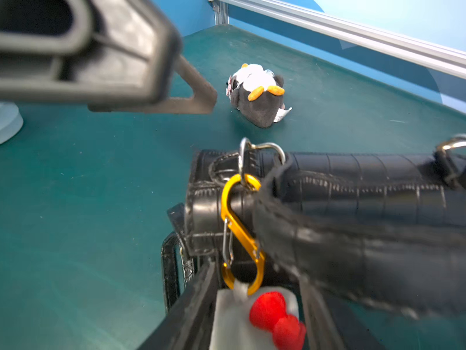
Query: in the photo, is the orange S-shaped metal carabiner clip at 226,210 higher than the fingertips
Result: yes
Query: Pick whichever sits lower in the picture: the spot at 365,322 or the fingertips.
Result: the spot at 365,322
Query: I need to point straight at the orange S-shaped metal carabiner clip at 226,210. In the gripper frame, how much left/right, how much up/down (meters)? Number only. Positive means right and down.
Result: -0.02, -0.02
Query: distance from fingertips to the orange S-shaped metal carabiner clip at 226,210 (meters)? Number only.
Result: 0.03
